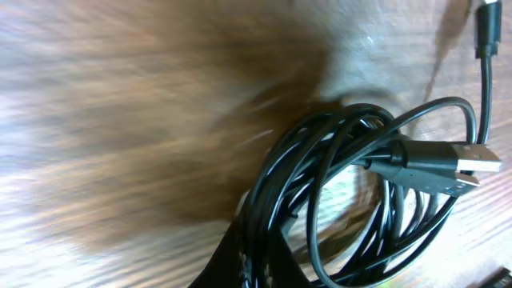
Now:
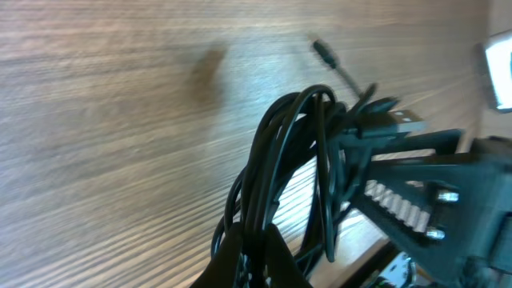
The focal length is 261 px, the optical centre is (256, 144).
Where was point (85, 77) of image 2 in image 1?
out of view
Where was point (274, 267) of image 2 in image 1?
on the gripper
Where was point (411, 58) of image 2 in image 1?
out of view
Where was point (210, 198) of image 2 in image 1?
hidden
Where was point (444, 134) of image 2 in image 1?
moved
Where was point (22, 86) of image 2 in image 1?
out of view
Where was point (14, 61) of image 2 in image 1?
out of view
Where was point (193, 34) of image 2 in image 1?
out of view
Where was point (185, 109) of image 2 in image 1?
[181, 32]
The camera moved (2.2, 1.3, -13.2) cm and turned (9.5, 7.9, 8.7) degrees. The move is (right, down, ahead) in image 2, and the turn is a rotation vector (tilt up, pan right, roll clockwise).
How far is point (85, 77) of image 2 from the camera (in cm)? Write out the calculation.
Same point in image 1: out of view, so can't triangulate
Depth ~ 16.3 cm
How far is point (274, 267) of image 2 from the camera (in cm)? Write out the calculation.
Same point in image 1: it moves with the camera, so can't triangulate
Depth ~ 6.4 cm
